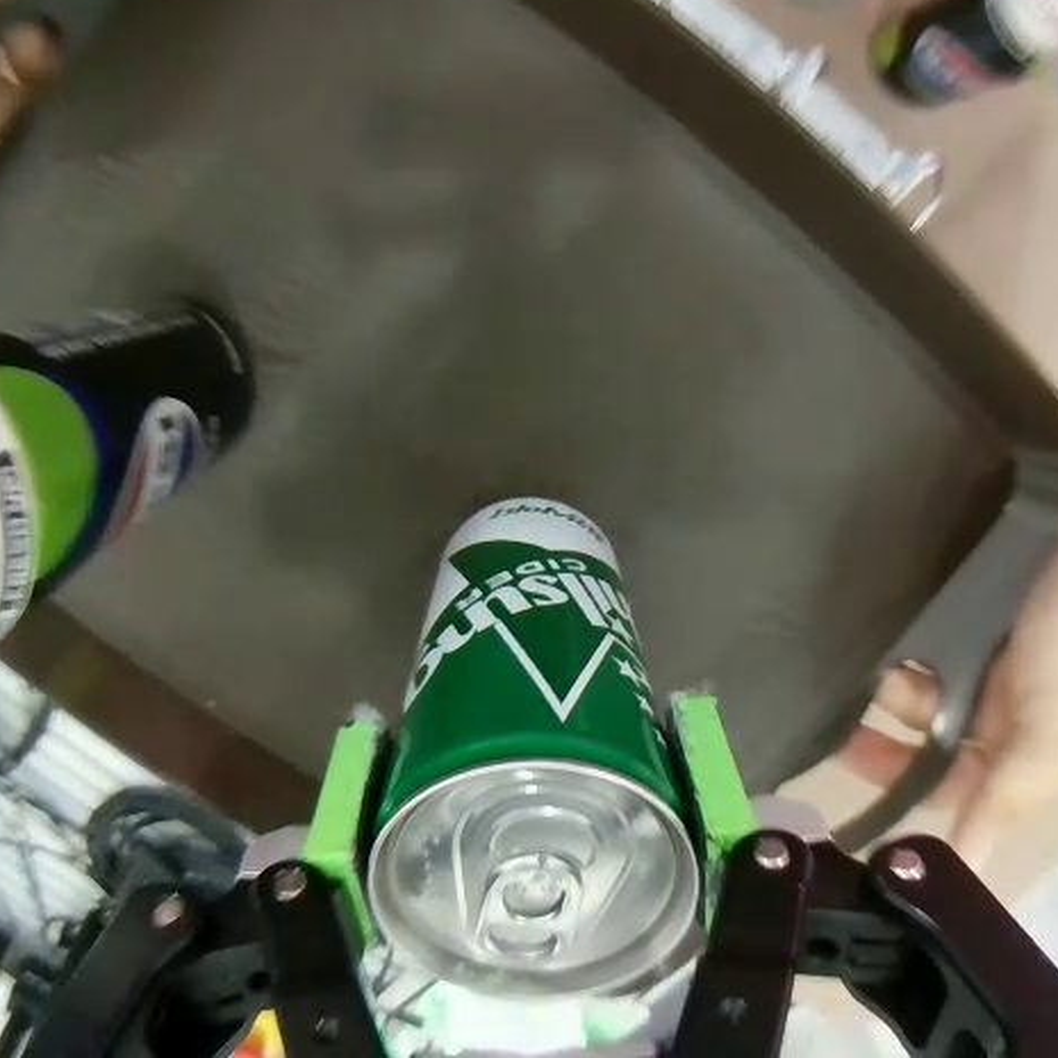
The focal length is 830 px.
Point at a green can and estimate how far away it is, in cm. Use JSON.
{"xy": [535, 717], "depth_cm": 11.7}
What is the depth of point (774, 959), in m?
0.08
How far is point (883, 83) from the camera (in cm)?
37.5
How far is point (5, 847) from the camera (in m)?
0.63
